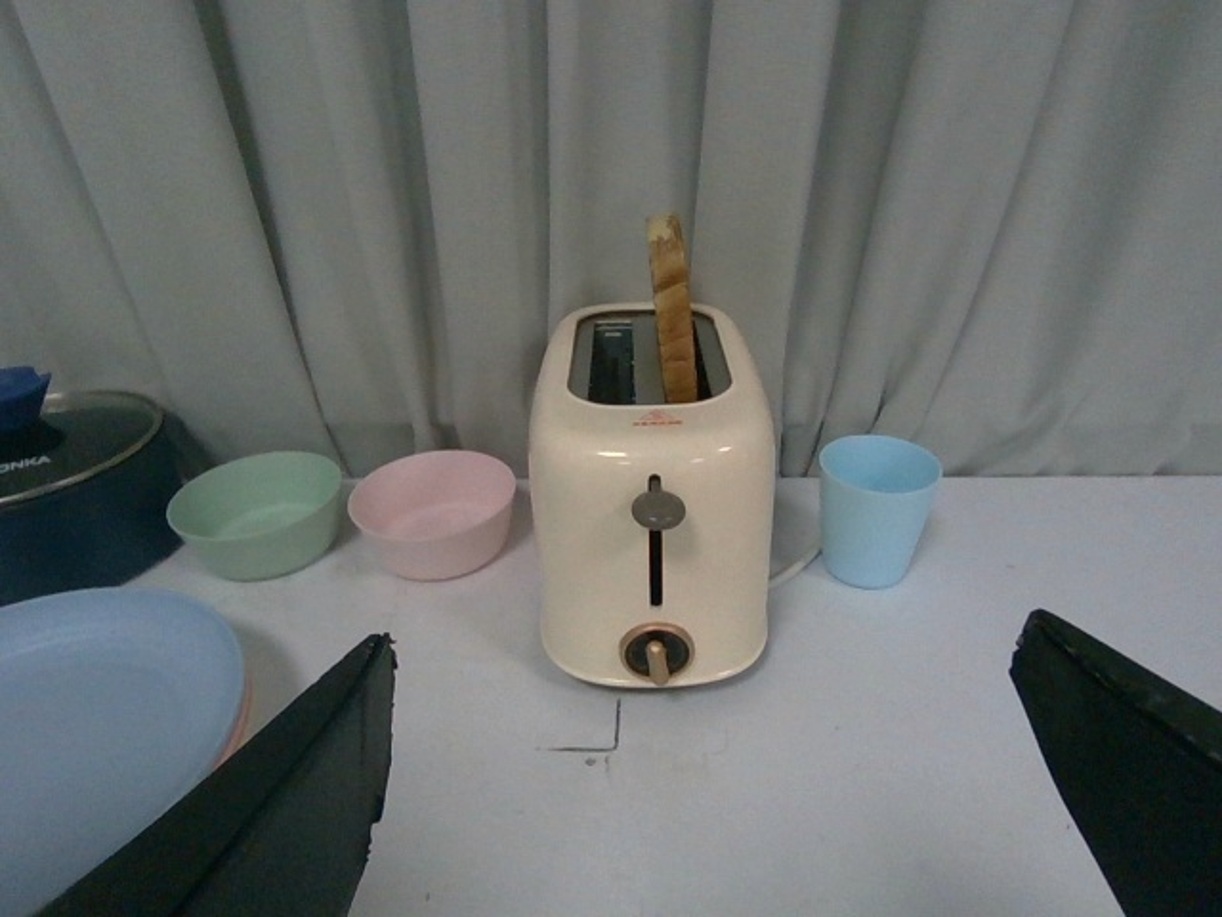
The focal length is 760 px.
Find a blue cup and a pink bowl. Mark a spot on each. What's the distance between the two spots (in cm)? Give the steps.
Blue cup: pixel (871, 491), depth ≈ 46.1 cm
Pink bowl: pixel (434, 511), depth ≈ 59.5 cm
Offset in the image plane ≈ 29.7 cm
Depth offset = 59.5 − 46.1 = 13.4 cm
Total distance = √(offset in the image plane² + depth offset²) = √(29.7² + 13.4²) = 32.6 cm
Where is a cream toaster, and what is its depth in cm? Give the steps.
Position in the image: (652, 491)
Edge pixels: (531, 495), (772, 495)
Span in pixels = 772 − 531 = 241 px
Real span ≈ 12.2 cm
Distance = focal length × real span ÷ span in pixels = 760 × 12.2 ÷ 241 = 38.5 cm
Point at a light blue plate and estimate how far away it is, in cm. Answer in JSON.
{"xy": [121, 679], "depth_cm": 43.7}
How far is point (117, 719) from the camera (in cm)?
41.3
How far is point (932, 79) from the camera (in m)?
0.446
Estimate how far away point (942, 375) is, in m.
0.559
